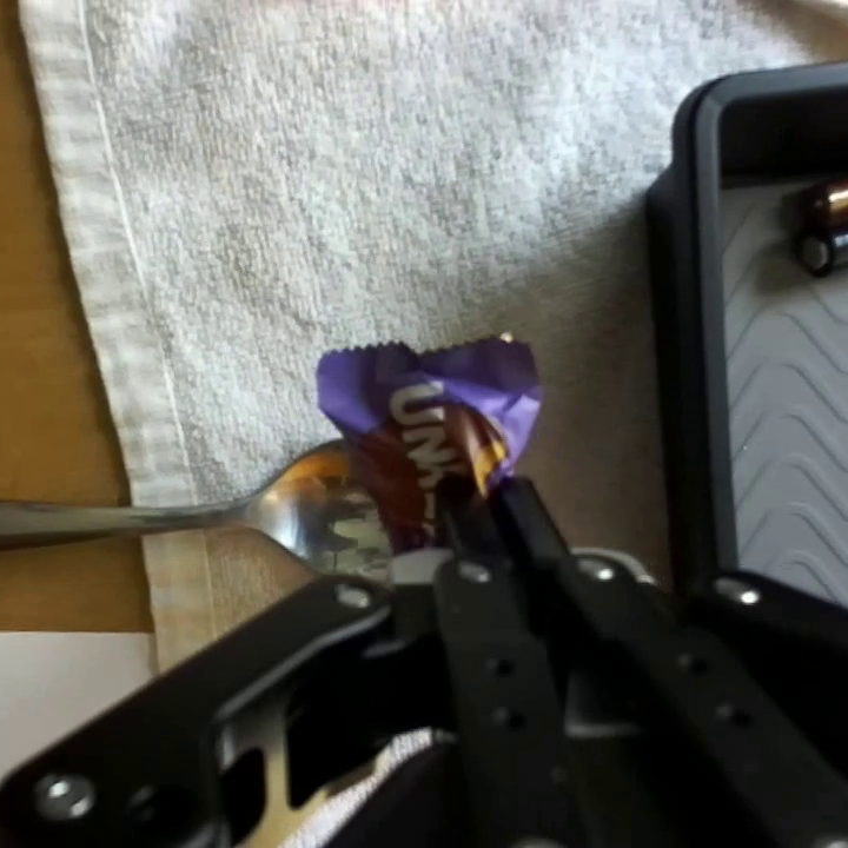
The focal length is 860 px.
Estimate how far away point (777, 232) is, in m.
0.225
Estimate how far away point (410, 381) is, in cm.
16.3
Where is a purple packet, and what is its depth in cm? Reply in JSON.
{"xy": [431, 410], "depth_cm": 16.1}
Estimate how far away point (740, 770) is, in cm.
7.9
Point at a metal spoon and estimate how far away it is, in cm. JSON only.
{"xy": [311, 510], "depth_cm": 22.1}
